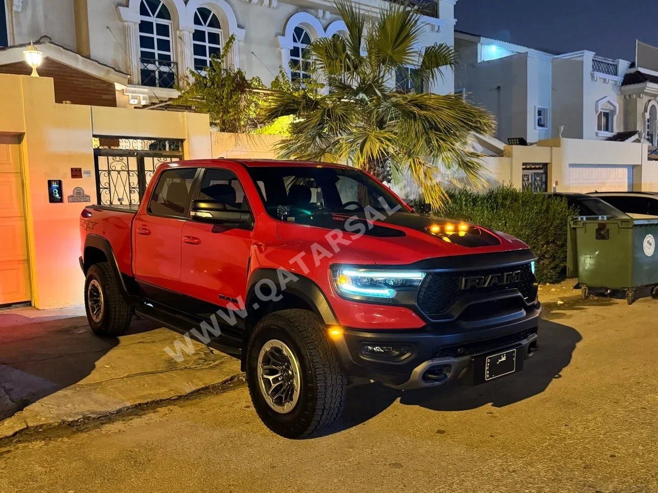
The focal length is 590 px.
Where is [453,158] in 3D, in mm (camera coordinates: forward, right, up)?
(8750, 1830, 1289)

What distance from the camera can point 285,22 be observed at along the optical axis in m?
16.6

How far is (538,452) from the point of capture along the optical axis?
384cm

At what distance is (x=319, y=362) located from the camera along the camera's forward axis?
12.4 feet

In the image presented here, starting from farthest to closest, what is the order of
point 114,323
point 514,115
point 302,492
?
point 514,115
point 114,323
point 302,492

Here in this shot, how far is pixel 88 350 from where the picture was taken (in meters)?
6.19

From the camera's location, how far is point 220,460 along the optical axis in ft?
12.5

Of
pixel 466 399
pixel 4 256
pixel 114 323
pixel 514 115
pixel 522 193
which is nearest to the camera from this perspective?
pixel 466 399

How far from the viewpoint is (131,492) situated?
11.2 feet

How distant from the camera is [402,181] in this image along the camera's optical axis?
11.6m

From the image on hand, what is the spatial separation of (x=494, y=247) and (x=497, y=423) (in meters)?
1.30

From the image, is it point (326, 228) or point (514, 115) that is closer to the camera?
point (326, 228)

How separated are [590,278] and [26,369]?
25.0 ft

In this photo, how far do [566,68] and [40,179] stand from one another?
2389cm

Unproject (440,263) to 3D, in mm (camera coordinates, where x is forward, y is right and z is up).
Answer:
(3768, 704, -108)

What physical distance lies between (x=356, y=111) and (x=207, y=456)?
6185 mm

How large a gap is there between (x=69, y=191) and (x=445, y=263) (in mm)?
6150

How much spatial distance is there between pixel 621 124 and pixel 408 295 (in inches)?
1117

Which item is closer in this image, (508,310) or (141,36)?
(508,310)

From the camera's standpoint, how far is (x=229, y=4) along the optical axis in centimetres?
1555

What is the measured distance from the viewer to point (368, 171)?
9.21 metres

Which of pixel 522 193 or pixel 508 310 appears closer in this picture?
pixel 508 310

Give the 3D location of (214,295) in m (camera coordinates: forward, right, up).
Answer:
(4.80, -0.93, -0.40)
